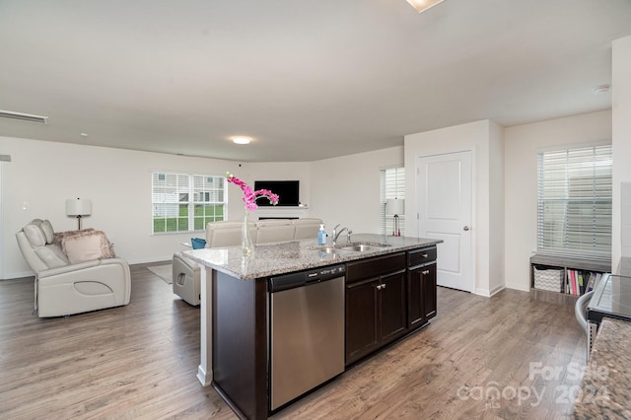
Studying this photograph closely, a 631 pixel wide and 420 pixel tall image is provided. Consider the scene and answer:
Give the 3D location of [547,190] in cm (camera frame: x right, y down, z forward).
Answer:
(341, -28, 432)

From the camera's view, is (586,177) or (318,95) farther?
(586,177)

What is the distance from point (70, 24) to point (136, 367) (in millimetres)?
2559

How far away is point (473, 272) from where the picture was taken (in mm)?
4324

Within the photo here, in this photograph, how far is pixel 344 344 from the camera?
2.20 meters

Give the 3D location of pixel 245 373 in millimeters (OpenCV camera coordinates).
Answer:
(-422, 991, 1787)

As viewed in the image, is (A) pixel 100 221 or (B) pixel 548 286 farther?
(A) pixel 100 221

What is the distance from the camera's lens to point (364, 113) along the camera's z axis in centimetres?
393

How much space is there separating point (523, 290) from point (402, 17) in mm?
4438

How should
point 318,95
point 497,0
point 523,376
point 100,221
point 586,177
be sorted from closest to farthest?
point 497,0
point 523,376
point 318,95
point 586,177
point 100,221

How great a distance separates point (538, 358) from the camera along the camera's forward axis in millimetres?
2510

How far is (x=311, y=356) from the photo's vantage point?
1972 mm

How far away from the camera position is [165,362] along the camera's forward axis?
246 centimetres

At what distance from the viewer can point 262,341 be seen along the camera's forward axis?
172cm

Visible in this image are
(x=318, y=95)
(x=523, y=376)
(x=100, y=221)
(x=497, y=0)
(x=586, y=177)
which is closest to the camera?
(x=497, y=0)

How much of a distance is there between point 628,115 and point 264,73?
2.89m

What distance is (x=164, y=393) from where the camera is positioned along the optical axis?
2.06 m

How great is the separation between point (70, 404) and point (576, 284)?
535 centimetres

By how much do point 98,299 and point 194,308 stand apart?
1.15 metres

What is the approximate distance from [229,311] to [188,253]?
0.64 metres

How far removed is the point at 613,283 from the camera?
149 centimetres

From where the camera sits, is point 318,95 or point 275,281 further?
point 318,95

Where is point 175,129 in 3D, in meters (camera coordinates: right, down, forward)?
(-2.22, -1.27, 4.66)
